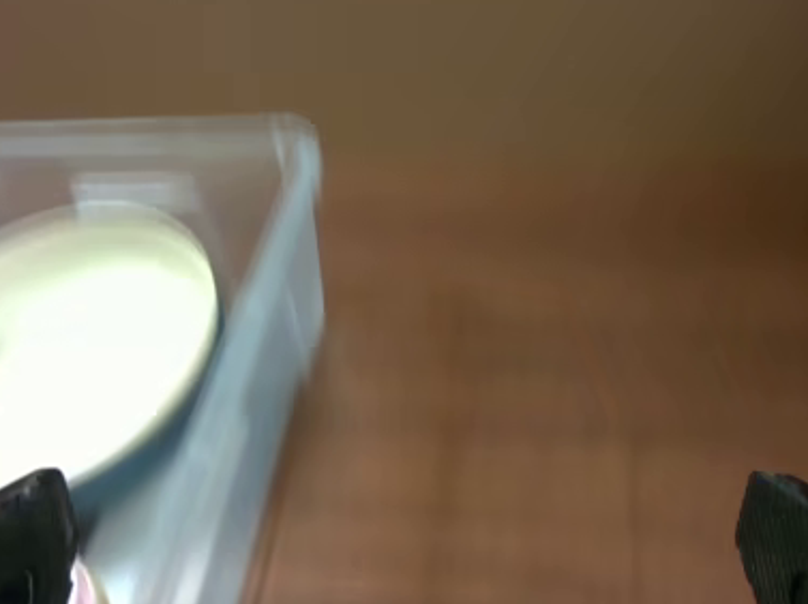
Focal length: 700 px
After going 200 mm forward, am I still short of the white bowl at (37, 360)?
Yes
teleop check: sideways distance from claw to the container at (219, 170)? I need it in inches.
Left 5.4 in
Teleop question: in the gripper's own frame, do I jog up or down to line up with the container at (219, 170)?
Down
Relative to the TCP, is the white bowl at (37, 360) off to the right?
No
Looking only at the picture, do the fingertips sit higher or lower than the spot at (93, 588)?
Higher
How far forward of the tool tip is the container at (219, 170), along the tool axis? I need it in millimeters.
Approx. 364 mm
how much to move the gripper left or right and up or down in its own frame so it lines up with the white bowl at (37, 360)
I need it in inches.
Left 9.8 in / down 7.0 in
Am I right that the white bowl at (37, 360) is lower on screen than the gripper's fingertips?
No
